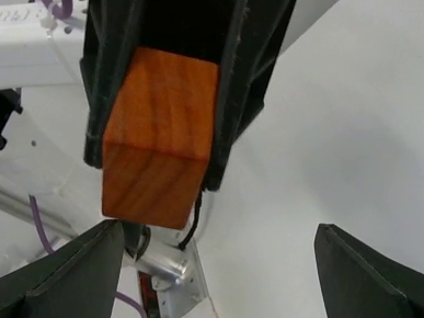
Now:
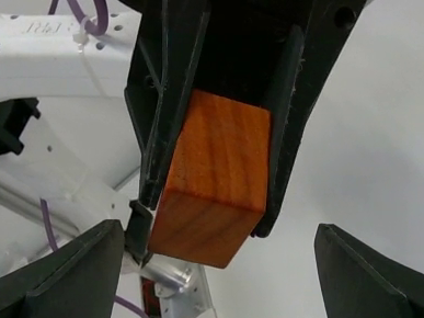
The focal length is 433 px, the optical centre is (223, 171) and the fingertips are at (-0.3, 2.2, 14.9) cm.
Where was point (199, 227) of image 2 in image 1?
[147, 184]
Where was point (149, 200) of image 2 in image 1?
[93, 158]
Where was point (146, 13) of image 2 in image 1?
out of view
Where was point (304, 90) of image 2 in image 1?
[249, 39]
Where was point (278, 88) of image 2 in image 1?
[226, 41]
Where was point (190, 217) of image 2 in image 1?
[134, 172]
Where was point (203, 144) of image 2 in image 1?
[144, 97]
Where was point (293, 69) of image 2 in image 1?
[237, 19]
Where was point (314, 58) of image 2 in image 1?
[260, 7]
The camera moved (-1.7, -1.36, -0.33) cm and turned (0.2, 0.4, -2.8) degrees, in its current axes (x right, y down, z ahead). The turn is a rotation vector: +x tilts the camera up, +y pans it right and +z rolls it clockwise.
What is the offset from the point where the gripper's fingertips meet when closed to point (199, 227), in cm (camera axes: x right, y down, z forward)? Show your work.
Match in image 1: (147, 184)
Lens distortion: small
Corrected for the turn = (147, 184) rotated by (-0.2, -0.4, 2.8) degrees = (143, 182)
Parallax in x = 143 - 199 = -56 px
Pixels from centre = 143 - 223 = -80 px
Depth = (focal length * move right - pixels from centre * move ahead) / parallax = (433 * (-1.7) - (-80) * (-0.33)) / (-56) = (-736.1 - 26.4) / (-56) = -762.5 / (-56) = 13.6 cm
Right of the camera = (x - centre x) * depth / focal length = (199 - 223) * 13.6 / 433 = -0.8 cm
Down from the camera = (y - centre y) * depth / focal length = (227 - 171) * 13.6 / 433 = 1.8 cm
From the fingertips = (right, down, depth) - fingertips = (-0.8, 1.8, 13.6) - (-0.3, 2.2, 14.9) = (-0.5, -0.4, -1.3) cm
Between the fingers? maybe
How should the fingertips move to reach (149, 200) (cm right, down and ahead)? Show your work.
Match in image 1: (93, 158)
Lens distortion: small
Corrected for the turn = (93, 158) rotated by (-0.2, -0.4, 2.8) degrees = (90, 153)
Parallax in x = 90 - 149 = -59 px
Pixels from centre = 90 - 223 = -133 px
Depth = (focal length * move right - pixels from centre * move ahead) / parallax = (433 * (-1.7) - (-133) * (-0.33)) / (-59) = (-736.1 - 43.89) / (-59) = -779.99 / (-59) = 13.2 cm
Right of the camera = (x - centre x) * depth / focal length = (149 - 223) * 13.2 / 433 = -2.3 cm
Down from the camera = (y - centre y) * depth / focal length = (200 - 171) * 13.2 / 433 = 0.9 cm
From the fingertips = (right, down, depth) - fingertips = (-2.3, 0.9, 13.2) - (-0.3, 2.2, 14.9) = (-2.0, -1.3, -1.7) cm
Between the fingers? no
